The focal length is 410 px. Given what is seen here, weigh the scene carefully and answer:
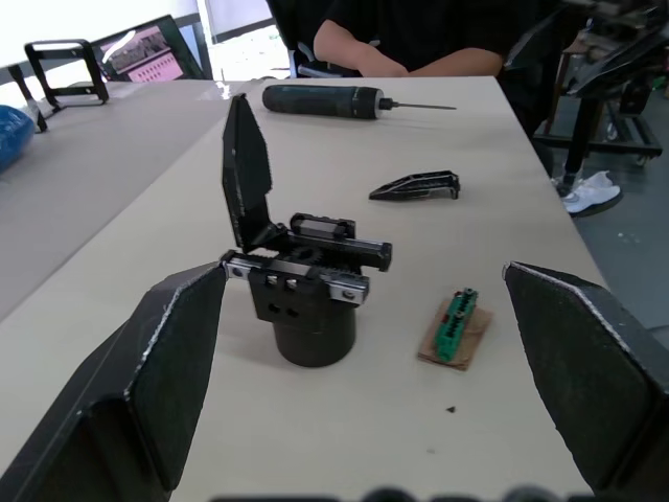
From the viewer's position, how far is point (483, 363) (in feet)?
0.724

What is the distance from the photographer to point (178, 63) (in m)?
1.066

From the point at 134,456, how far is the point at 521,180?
0.394m

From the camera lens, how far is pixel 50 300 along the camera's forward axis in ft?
0.926

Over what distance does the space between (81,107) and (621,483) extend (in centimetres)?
80.9

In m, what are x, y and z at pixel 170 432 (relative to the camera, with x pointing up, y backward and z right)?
(-0.031, -0.069, -0.027)

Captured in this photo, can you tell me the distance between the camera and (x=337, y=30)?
3.485 ft

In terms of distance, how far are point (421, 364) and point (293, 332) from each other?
0.072 m

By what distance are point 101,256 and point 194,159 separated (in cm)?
18.1

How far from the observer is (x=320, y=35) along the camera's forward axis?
1.085 m

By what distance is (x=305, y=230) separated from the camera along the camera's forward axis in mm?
223

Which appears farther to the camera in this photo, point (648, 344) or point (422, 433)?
point (422, 433)

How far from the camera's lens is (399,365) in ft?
0.735

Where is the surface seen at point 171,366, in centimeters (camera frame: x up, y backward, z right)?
(-2.0, -6.9, -2.7)

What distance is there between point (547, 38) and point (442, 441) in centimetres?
30.1

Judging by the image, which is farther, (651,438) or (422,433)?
(422,433)

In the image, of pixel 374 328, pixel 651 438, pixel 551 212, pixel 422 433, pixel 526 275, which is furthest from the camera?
pixel 551 212

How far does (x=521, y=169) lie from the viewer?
403 millimetres

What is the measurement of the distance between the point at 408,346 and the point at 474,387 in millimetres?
42

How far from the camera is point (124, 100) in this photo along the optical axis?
2.249 ft

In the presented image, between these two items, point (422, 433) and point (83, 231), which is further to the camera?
point (83, 231)

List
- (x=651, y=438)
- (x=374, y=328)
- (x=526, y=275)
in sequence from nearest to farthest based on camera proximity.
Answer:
1. (x=651, y=438)
2. (x=526, y=275)
3. (x=374, y=328)

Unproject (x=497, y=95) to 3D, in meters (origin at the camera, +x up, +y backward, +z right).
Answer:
(0.218, -0.589, 0.233)
